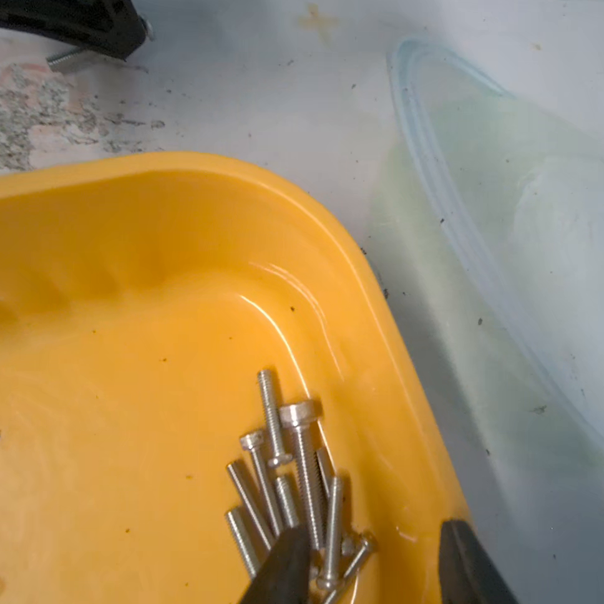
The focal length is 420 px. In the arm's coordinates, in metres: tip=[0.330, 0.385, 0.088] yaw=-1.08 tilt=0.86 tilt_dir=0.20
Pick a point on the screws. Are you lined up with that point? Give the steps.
Screws: pixel (305, 474)
Going straight down, the gripper lands at: (309, 508)
Gap right in the picture ~ -0.002 m
Gap up in the picture ~ 0.011 m
Picture right, in the arm's axes = (cos(yaw), sin(yaw)) = (cos(-1.08), sin(-1.08)) = (0.471, -0.882)
Picture up, in the arm's axes = (-sin(yaw), cos(yaw)) = (0.882, 0.471)
Move = gap right * picture right + gap up * picture up = -0.002 * (0.471, -0.882) + 0.011 * (0.882, 0.471) = (0.009, 0.007) m
Target = tip + move = (0.330, 0.385) + (0.009, 0.007) = (0.339, 0.392) m
Length of the move = sqrt(0.009**2 + 0.007**2) = 0.011 m
Lined up (within 0.02 m)? 0.011 < 0.02, so yes
